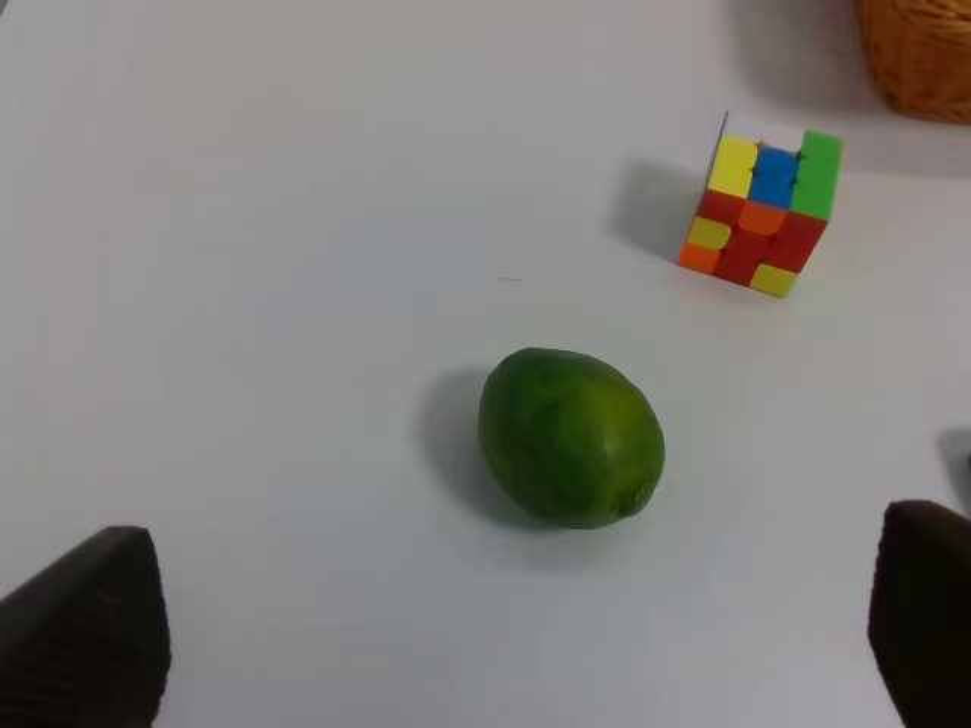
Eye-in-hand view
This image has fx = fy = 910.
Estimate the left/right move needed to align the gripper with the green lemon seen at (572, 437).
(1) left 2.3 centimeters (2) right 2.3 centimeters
2
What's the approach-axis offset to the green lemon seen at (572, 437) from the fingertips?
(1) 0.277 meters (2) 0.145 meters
2
